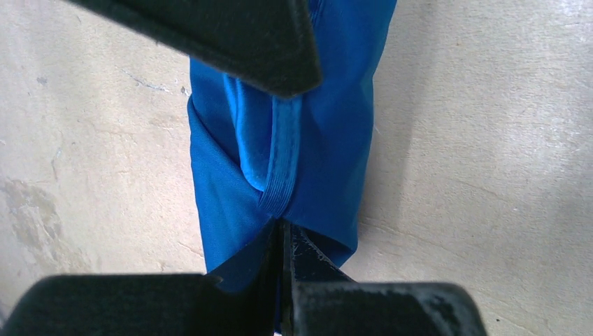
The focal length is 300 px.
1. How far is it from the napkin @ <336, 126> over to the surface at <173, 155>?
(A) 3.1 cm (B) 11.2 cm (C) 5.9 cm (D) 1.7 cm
B
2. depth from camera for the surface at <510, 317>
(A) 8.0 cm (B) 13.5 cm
B
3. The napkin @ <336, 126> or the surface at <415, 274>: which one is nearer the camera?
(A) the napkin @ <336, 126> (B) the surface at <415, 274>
A
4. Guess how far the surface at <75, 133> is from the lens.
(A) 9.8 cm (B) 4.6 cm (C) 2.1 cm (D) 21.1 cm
D
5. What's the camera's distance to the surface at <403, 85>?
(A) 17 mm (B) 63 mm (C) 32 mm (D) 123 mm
D
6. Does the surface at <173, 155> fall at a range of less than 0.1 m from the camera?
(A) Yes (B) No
B
